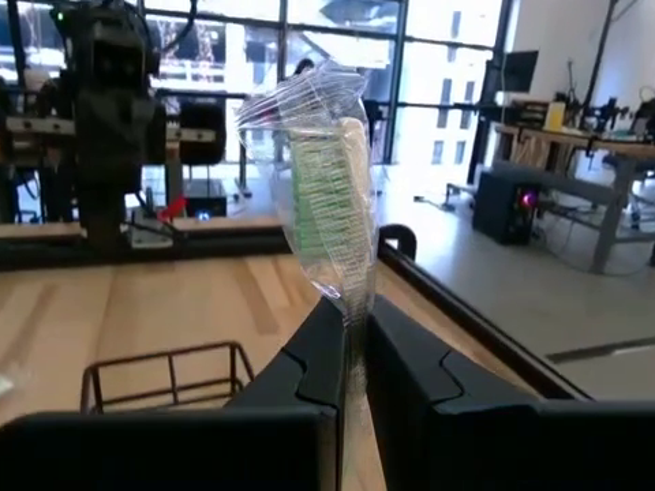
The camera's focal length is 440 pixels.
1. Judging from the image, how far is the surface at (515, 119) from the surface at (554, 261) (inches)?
Approximately 52.9 in.
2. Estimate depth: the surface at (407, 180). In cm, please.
Approximately 466.0 cm.
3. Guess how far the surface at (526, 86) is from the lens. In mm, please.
Approximately 3649 mm.
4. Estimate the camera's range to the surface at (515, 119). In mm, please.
Approximately 3678 mm.
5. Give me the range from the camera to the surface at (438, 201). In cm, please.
Approximately 405.8 cm.
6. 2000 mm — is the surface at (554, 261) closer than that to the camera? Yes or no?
No.
